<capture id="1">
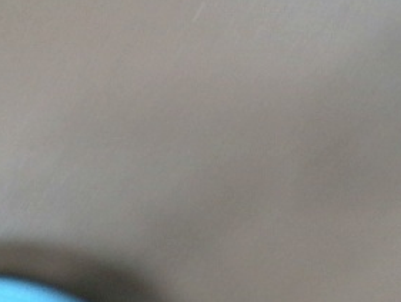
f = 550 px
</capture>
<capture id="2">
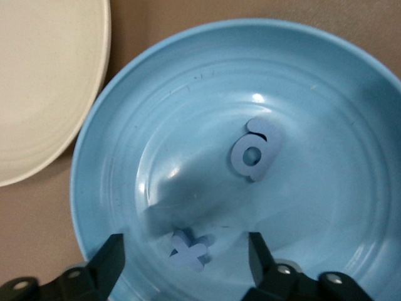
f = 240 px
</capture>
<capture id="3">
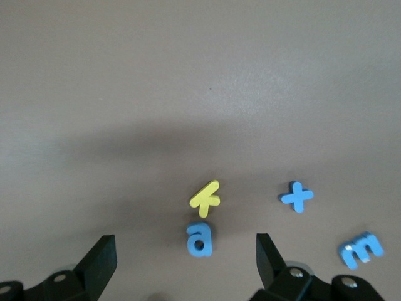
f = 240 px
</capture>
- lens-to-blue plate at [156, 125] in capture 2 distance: 15.4 centimetres.
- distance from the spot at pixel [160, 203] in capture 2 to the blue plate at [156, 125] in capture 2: 5.2 centimetres.
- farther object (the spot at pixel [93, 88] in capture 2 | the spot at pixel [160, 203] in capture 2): The spot at pixel [160, 203] in capture 2.
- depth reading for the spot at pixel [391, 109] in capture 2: 11.8 centimetres.
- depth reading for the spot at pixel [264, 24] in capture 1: 24.1 centimetres.
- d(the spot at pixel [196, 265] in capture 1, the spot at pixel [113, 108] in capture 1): 8.4 centimetres.
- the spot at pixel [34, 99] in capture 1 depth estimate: 26.0 centimetres.
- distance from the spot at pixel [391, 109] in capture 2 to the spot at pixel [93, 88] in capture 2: 15.4 centimetres.
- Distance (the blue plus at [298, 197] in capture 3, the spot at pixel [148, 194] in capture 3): 14.2 centimetres.
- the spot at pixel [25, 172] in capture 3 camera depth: 23.4 centimetres.
